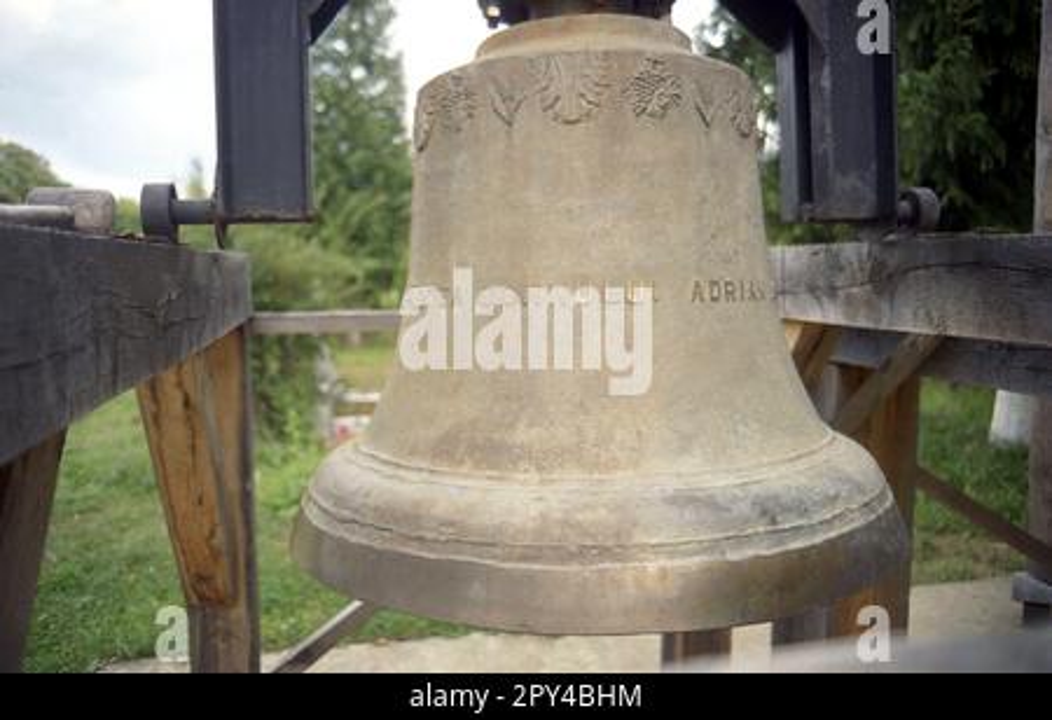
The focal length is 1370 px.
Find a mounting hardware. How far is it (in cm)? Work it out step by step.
Location: (171, 211)
Edges: (141, 206), (216, 216)
Apparent size = √((216 - 141)² + (216 - 206)²) = 76 px
Actual size ≈ 10.0 cm
Distance = focal length × actual size / apparent size = 1370 × 10.0 / 76 = 180.3 cm
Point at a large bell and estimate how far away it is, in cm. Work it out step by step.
Location: (594, 421)
Edges: (571, 15), (613, 632)
Apparent size = √((613 - 571)² + (632 - 15)²) = 618 px
Actual size ≈ 74.9 cm
Distance = focal length × actual size / apparent size = 1370 × 74.9 / 618 = 166.0 cm
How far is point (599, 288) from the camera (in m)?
1.65
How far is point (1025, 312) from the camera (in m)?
1.84
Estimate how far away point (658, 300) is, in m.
1.67
